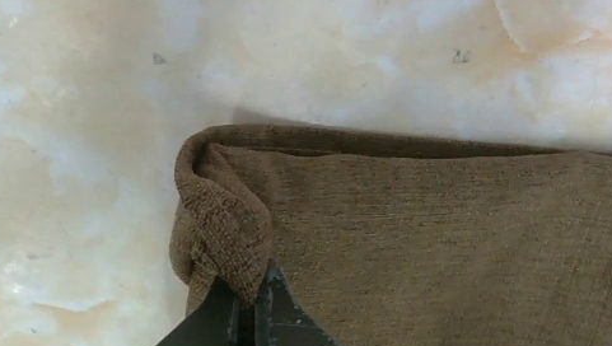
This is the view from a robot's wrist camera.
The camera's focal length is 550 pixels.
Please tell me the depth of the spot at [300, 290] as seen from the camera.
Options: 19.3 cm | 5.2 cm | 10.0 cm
19.3 cm

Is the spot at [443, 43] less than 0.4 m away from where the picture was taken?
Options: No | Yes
Yes

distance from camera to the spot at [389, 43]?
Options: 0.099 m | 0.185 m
0.185 m

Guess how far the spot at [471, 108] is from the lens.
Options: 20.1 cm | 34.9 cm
20.1 cm

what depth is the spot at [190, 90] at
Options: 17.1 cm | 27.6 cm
17.1 cm

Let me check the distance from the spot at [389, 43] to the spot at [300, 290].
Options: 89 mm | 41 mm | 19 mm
89 mm

